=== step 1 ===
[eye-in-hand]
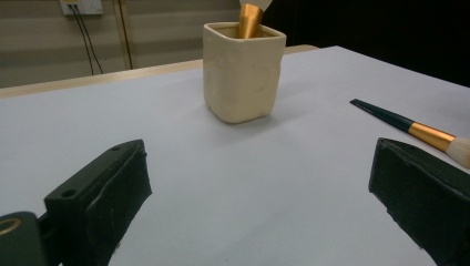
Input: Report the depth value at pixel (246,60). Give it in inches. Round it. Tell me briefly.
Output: Depth: 10in.
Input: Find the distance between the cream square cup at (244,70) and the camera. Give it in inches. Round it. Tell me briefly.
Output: 10in or so.
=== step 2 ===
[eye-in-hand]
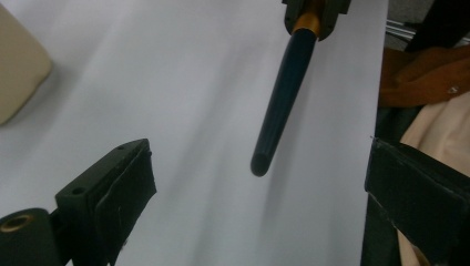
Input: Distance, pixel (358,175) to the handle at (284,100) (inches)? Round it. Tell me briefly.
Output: About 4in.
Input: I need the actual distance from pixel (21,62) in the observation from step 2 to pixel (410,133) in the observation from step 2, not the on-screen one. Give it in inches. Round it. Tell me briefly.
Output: 15in
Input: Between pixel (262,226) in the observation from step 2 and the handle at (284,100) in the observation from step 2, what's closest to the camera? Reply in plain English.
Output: Looks like the handle at (284,100) in the observation from step 2.
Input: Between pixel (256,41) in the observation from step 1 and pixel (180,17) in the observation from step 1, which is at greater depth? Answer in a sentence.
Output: The more distant is pixel (180,17) in the observation from step 1.
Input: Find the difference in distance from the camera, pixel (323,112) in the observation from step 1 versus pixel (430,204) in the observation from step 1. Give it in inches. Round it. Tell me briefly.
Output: 11in farther.
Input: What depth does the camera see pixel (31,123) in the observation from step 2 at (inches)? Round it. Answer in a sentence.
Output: The depth is 8in.
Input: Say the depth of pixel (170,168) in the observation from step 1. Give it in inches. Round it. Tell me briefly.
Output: 9in from the camera.
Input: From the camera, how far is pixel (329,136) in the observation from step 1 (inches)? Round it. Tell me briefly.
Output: Close to 12in.
